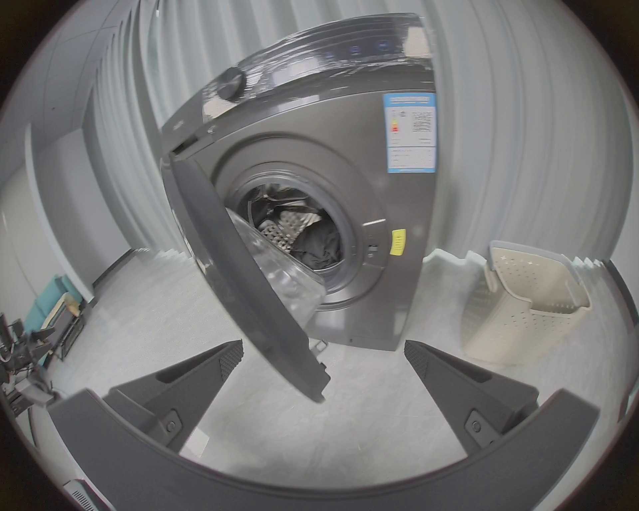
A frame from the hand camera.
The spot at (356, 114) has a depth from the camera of 19.0 centimeters.
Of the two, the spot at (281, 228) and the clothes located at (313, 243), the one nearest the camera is the clothes located at (313, 243).
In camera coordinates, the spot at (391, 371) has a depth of 50.1 centimeters.
